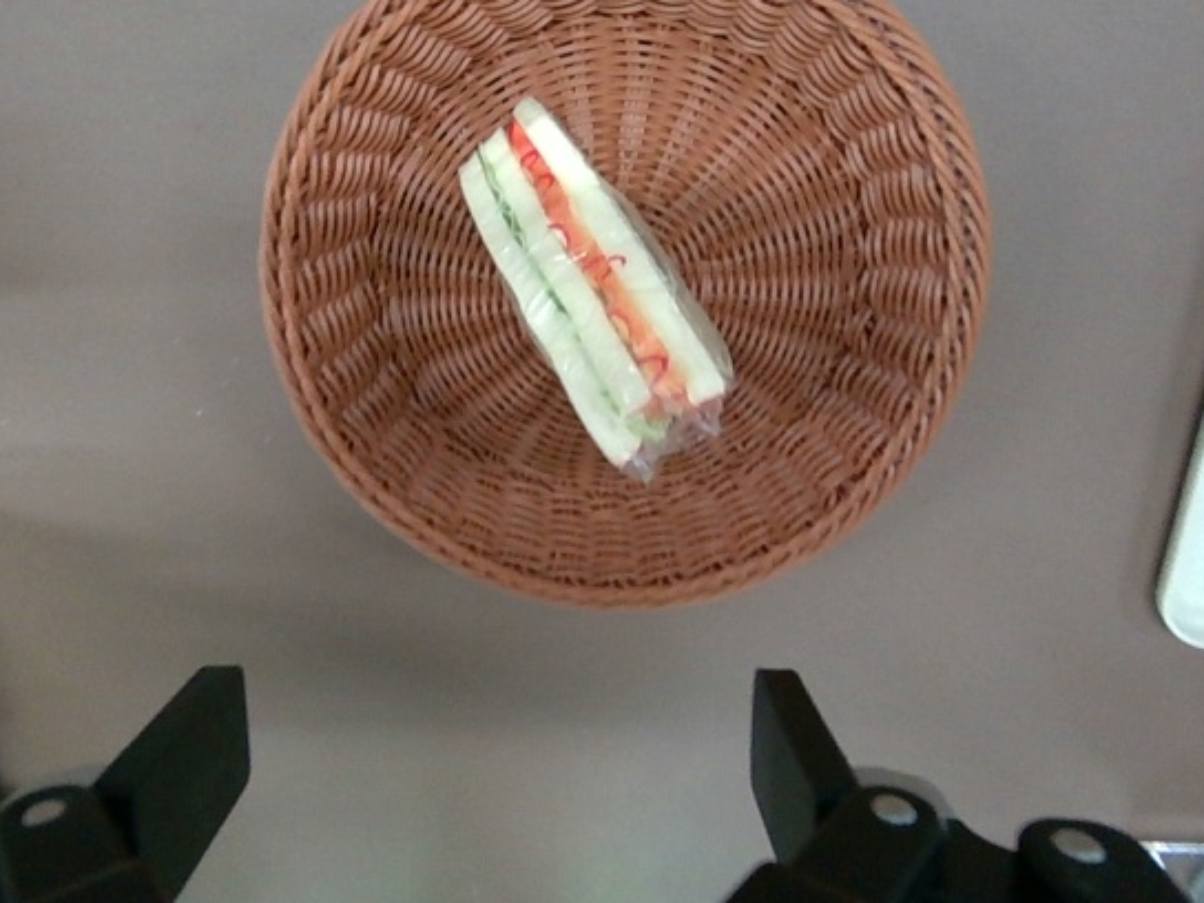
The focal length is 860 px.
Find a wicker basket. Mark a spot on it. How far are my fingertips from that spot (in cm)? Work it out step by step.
Where the fingertips would meet: pixel (506, 680), depth ≈ 16.3 cm
Wicker basket: pixel (733, 78), depth ≈ 35.3 cm
Forward = object depth − fingertip depth = 35.3 − 16.3 = 19.0 cm
Right of the fingertips ≈ 7.9 cm
Down from the fingertips ≈ -18.7 cm
Distance = √(forward² + right² + down²) = √(19.0² + 7.9² + (-18.7)²) = 27.8 cm
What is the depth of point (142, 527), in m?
0.461
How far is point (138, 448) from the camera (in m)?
0.443
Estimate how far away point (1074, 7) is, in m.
0.349
